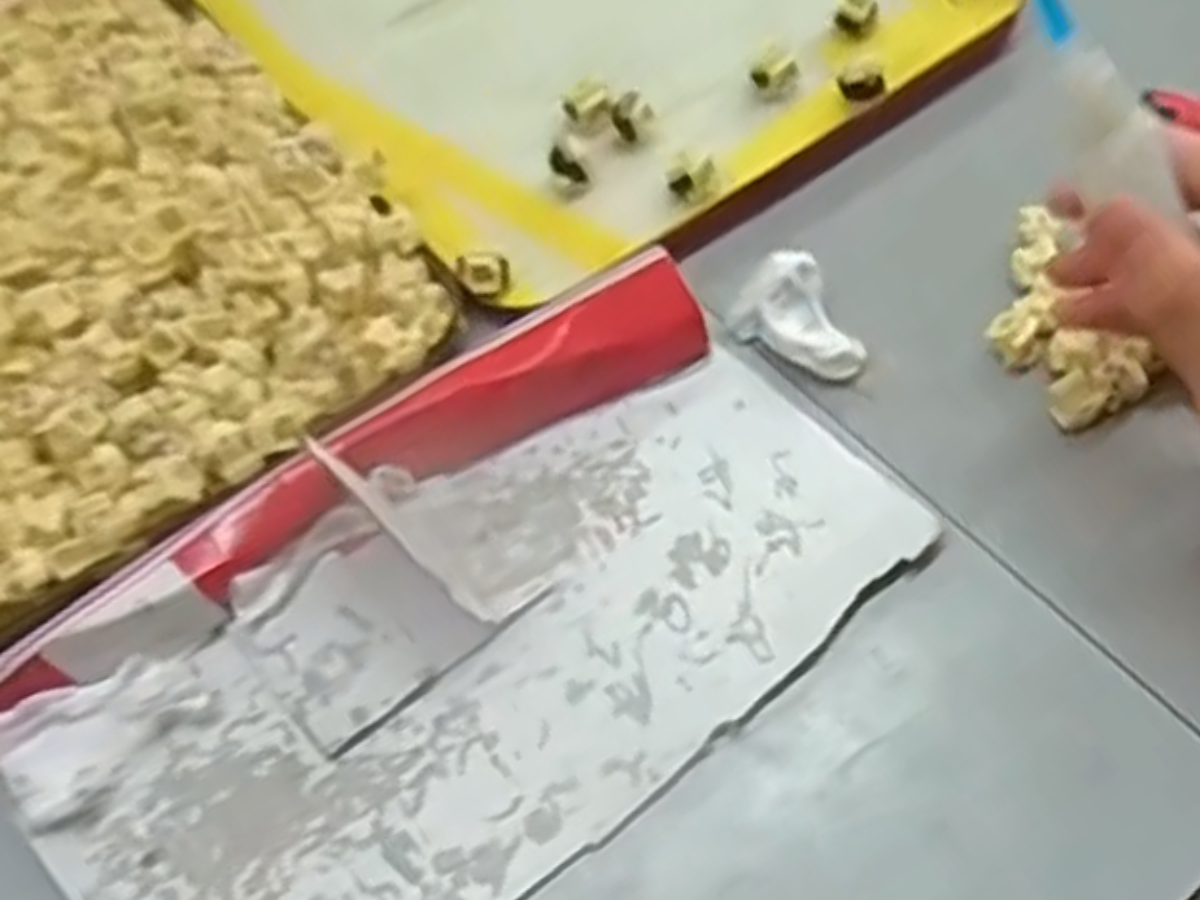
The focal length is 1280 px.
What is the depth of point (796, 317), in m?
0.389
